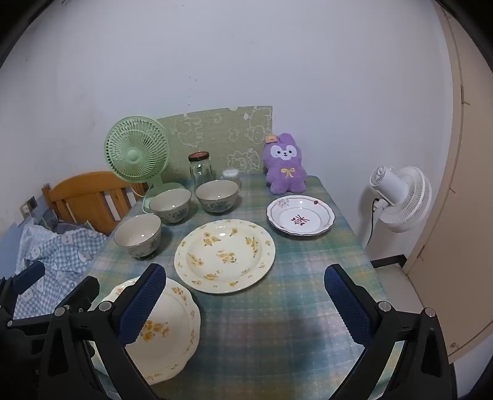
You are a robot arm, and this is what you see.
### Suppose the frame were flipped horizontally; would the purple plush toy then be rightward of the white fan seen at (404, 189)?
Yes

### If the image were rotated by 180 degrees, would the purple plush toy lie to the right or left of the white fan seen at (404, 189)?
Right

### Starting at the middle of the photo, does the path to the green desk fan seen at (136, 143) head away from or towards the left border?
Towards

